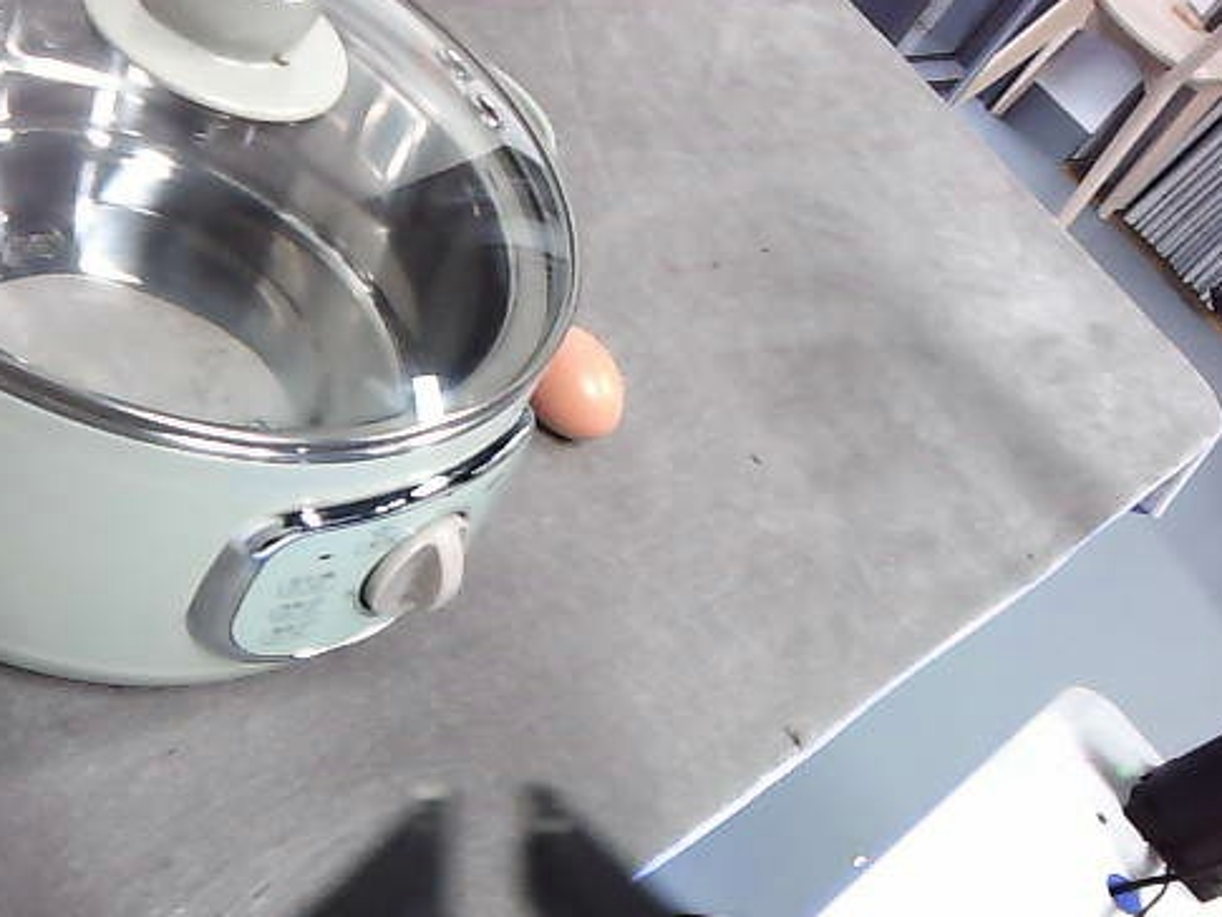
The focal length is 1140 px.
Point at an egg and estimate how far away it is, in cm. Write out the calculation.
Position in the image: (580, 386)
Opposite edges: (560, 435), (607, 352)
Size in pixels = sqrt((607 - 560)^2 + (435 - 352)^2) = 95 px
Real size: about 4.6 cm
Distance from the camera = focal length * real size / size in pixels = 1140 * 4.6 / 95 = 55.2 cm
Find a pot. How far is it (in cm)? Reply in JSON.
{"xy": [127, 361], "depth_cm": 42.8}
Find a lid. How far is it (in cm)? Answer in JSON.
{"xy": [172, 268], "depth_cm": 44.6}
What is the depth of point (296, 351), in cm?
45.0
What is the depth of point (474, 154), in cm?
38.5
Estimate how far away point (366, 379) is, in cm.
43.3
